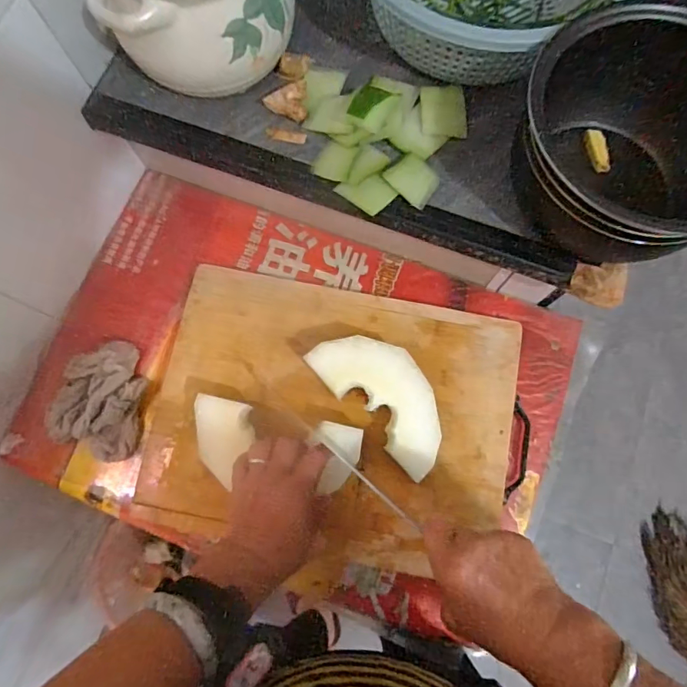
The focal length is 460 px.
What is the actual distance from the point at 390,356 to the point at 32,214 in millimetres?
404

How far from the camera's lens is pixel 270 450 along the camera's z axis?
0.45m

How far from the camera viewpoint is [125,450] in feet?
1.74

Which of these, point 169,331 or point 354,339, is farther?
point 169,331

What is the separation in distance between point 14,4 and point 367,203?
338 mm

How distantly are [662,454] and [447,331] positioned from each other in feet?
3.39

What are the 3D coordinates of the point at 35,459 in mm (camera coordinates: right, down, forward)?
(-355, 134, 532)

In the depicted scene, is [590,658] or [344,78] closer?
[590,658]

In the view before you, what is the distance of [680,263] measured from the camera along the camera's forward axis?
3.981 ft

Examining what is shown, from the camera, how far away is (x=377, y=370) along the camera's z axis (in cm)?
49.3

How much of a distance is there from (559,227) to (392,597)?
42.3 centimetres

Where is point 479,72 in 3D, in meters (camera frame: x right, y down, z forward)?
(0.132, -0.263, 0.448)

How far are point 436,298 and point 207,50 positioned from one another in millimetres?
356

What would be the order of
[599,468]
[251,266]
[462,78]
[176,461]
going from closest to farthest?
[462,78], [176,461], [251,266], [599,468]

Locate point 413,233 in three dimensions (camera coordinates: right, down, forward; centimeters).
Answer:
(7.1, -11.2, 46.8)

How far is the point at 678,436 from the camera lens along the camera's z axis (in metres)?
1.23

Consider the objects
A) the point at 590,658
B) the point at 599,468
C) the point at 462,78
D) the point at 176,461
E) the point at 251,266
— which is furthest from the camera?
the point at 599,468

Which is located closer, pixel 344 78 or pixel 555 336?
pixel 344 78

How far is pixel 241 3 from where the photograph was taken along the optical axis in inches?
15.99

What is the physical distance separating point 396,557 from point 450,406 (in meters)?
0.18

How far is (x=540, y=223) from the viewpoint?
0.44m

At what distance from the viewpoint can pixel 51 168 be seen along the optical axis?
48.5 cm

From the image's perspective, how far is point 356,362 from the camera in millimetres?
495
